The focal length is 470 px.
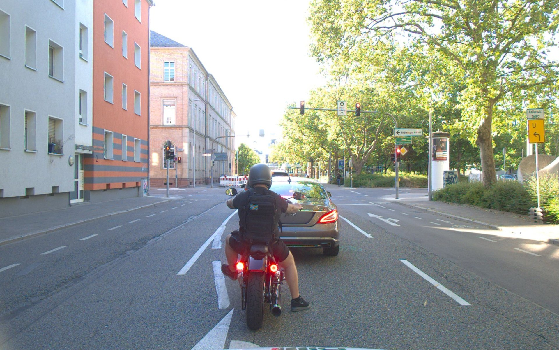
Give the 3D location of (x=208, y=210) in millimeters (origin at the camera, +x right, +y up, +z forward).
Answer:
(-3226, -1558, 19982)

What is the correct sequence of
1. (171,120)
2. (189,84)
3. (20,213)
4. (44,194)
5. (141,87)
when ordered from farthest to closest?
(171,120) > (189,84) > (141,87) > (44,194) > (20,213)

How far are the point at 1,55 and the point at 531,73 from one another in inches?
886

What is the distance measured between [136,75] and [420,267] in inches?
966

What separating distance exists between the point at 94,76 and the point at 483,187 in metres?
18.4

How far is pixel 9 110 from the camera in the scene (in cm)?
1495

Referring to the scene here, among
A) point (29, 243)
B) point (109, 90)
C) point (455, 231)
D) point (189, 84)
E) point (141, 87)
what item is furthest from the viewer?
point (189, 84)

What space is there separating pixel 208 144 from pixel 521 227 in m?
49.9

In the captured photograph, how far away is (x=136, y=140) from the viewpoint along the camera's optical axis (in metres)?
29.4

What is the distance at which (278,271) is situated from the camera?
450 centimetres

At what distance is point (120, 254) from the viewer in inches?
367

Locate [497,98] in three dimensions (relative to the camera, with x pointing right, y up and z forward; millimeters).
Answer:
(9672, 3177, 21302)

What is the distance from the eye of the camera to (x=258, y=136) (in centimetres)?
5195

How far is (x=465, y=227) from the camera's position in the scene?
14.6 m

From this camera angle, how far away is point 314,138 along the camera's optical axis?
232 ft

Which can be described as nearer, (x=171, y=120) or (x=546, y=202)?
(x=546, y=202)

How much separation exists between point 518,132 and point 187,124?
3382 cm

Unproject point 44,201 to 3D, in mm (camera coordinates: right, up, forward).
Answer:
(-8912, -1052, 17511)

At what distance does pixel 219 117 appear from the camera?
236ft

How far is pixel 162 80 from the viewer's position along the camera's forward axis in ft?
158

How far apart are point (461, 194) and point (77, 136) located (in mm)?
17968

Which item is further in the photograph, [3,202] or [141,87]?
[141,87]

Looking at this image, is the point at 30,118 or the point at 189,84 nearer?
the point at 30,118
